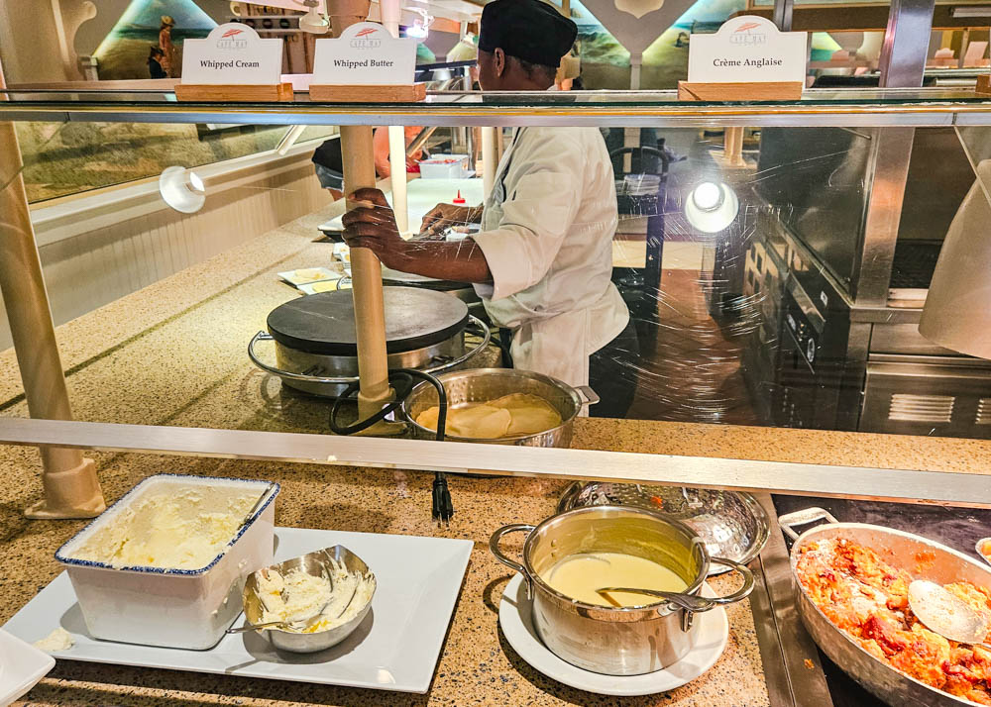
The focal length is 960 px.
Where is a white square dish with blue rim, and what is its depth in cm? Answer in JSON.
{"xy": [172, 589], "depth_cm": 120.1}
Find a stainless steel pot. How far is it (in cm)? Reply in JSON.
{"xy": [615, 625], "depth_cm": 114.4}
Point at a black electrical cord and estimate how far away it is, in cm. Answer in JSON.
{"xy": [401, 394], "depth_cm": 149.1}
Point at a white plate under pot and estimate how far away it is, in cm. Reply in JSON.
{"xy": [600, 681], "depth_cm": 117.2}
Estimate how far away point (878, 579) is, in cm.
129.4
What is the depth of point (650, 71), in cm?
146.9
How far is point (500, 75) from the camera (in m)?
1.490
